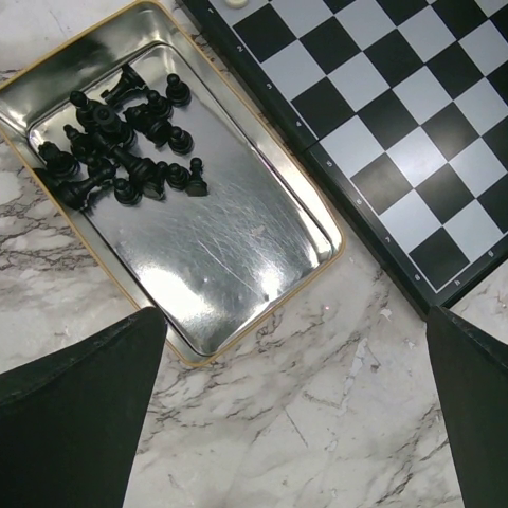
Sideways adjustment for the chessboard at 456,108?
right 0.107 metres
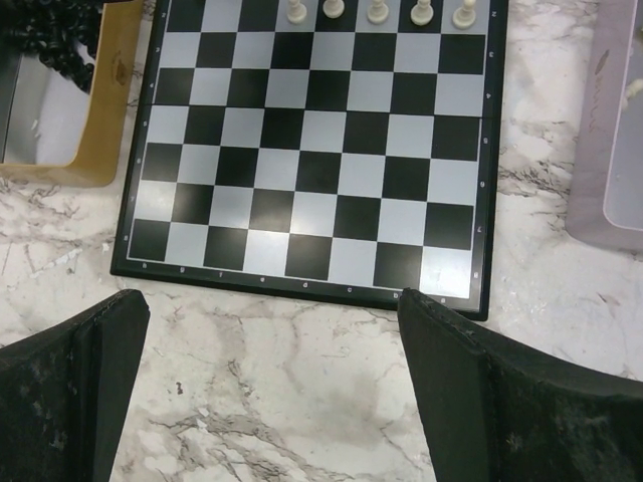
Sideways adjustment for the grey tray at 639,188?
right 0.250 metres
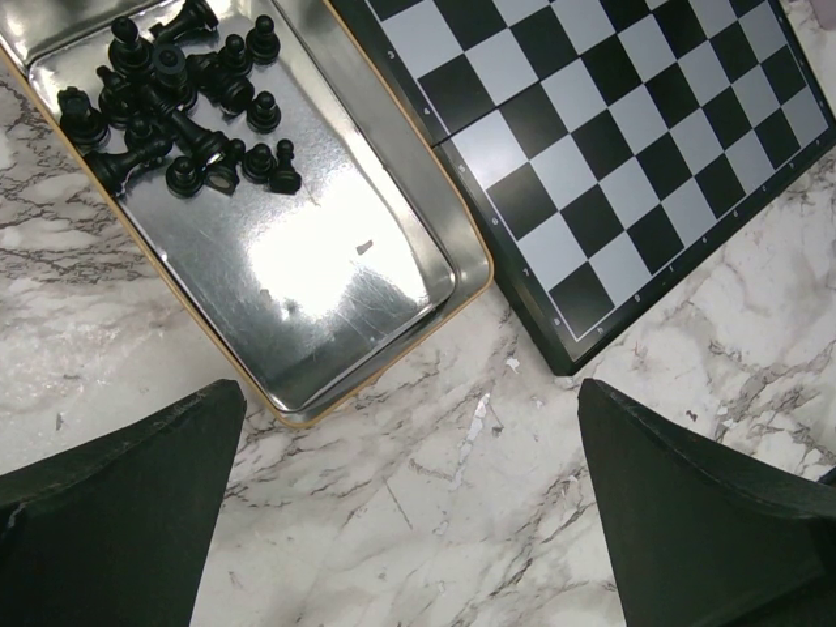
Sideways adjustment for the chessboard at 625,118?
right 0.118 metres
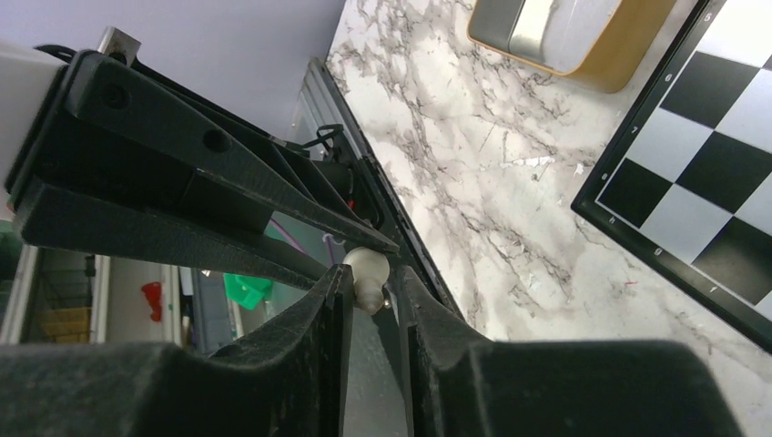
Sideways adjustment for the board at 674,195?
right 0.163 metres
